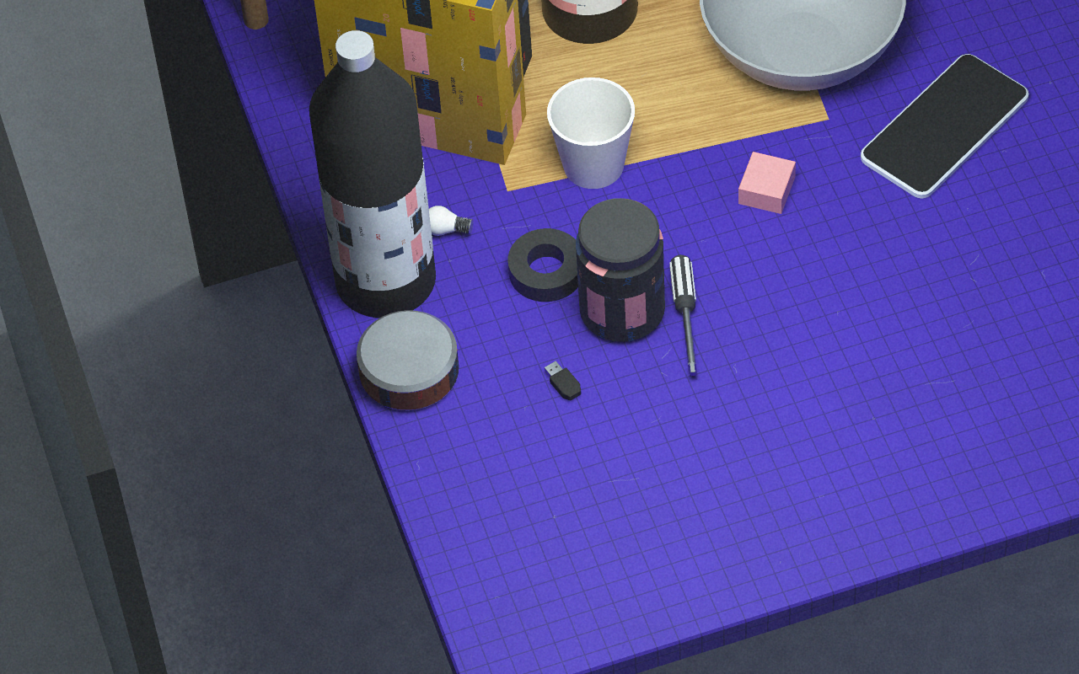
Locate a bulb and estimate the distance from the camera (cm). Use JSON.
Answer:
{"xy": [448, 221], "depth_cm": 311.6}

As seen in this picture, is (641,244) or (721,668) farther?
(721,668)

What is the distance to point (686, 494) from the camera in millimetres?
2965

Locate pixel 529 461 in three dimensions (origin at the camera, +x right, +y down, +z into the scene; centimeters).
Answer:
(-0.8, 10.4, 299.1)

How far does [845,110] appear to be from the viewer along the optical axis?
3.195m

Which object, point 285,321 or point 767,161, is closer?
point 767,161

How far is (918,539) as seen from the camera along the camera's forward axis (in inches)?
115.34

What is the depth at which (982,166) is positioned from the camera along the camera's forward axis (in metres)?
3.152

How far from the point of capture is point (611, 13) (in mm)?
3227

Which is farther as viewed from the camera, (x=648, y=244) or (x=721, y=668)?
(x=721, y=668)

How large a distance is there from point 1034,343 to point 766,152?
307 mm

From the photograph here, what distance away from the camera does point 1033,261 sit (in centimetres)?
308.9

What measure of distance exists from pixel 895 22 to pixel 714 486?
0.489 m

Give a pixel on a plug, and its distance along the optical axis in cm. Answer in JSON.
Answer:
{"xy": [563, 381], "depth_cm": 302.6}

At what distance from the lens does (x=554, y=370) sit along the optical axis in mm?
3036

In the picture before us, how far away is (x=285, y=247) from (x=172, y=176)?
0.203 m

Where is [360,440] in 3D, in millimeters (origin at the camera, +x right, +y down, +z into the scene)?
(-206, 119, 4119)

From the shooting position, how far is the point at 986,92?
319.0 centimetres

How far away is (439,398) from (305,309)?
1.225 m
